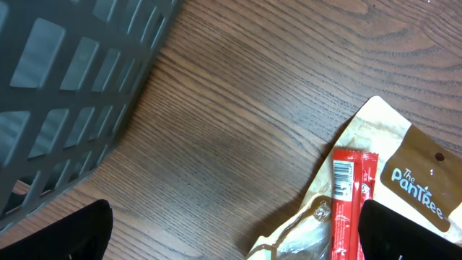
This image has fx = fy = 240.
Operator: Answer false or true: in the wrist camera view, the gripper is to the right of the red stick pack @ (355, 162).
Robot: False
Operator: After spinning the image a half circle, would the snack bag @ (417, 187) lie right or left of centre?
Robot: Left
Operator: For a grab at the centre of this view, which way would the grab be too far relative to the red stick pack @ (355, 162), right or left?
Robot: Left
Operator: In the picture, is moving to the snack bag @ (417, 187) from the centre a move towards or away from the right edge?
Robot: Towards
